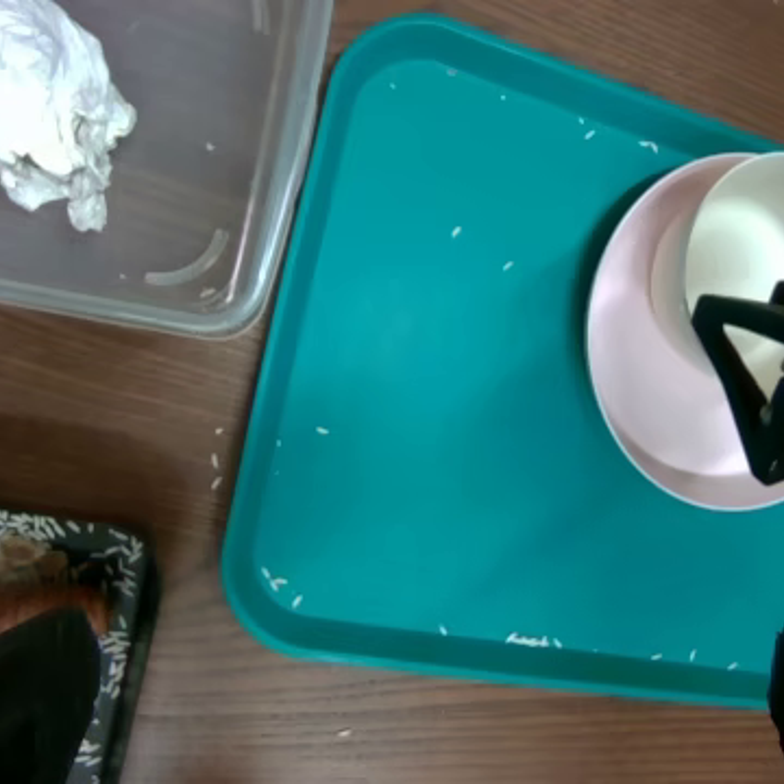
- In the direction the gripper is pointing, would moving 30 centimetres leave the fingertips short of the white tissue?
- no
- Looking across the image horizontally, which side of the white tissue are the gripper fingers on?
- right
